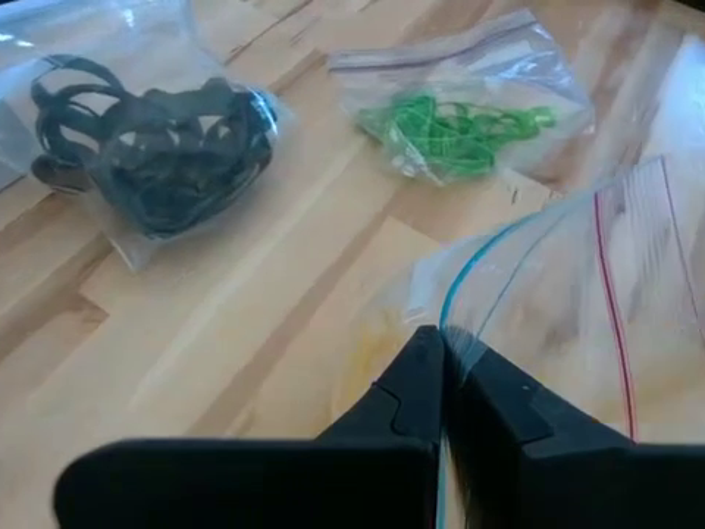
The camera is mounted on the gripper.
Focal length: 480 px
Distance from camera to pixel (416, 143): does it exceed 70 centimeters? nope
How far back from the lens is pixel (411, 68)? 36.8 centimeters
Tell me how far into the scene pixel (699, 103) sits, measured from the camera. 36.4 centimeters
